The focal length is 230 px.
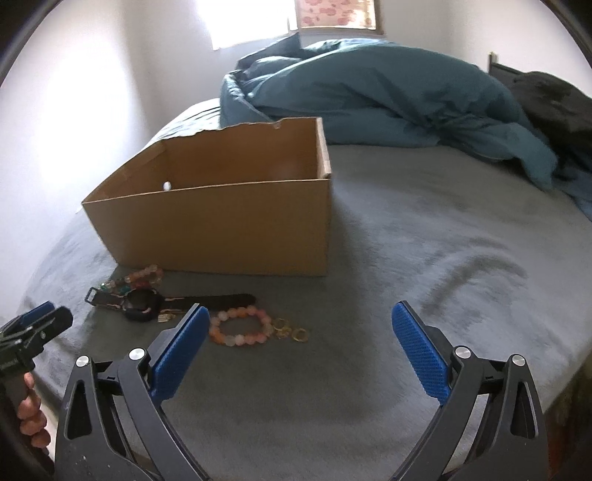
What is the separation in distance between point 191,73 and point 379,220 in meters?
2.105

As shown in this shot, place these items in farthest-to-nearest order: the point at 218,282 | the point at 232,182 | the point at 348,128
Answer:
the point at 348,128, the point at 232,182, the point at 218,282

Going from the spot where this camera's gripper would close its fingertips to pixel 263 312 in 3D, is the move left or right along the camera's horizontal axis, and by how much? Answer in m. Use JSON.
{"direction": "left", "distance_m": 0.036}

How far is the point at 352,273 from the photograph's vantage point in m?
0.231

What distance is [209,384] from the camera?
14.8cm

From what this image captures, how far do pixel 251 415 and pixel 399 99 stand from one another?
646 millimetres

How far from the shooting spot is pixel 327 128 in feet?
1.661

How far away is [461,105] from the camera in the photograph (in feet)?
1.409

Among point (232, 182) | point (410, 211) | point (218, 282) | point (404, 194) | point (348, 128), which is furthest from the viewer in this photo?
point (348, 128)

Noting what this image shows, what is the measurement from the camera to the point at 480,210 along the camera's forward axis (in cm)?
30.2

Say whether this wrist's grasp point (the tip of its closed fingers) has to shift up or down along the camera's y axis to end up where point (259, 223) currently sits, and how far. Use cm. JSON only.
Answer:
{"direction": "up", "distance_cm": 5.5}

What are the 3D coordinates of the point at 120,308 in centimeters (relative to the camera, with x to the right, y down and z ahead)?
(-21.5, 7.6, 19.8)

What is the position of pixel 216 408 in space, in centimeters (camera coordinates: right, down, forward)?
(-6.6, 12.7, 13.3)

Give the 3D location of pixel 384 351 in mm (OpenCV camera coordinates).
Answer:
(66, 87, 161)

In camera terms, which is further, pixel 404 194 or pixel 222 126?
pixel 222 126

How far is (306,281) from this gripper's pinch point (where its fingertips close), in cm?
9.7

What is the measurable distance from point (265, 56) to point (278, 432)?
105.4cm

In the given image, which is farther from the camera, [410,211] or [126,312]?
[410,211]

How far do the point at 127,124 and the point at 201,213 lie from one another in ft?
6.189

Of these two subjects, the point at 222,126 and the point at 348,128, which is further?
the point at 222,126

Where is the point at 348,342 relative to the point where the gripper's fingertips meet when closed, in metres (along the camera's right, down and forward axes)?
(0.037, 0.044, 0.043)

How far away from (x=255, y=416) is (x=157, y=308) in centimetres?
15.2

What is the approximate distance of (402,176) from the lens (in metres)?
0.392

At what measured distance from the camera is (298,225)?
195 millimetres

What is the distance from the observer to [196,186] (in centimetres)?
40.4

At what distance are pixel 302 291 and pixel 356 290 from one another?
5.3 centimetres

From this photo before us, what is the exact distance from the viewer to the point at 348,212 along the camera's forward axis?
0.311 metres
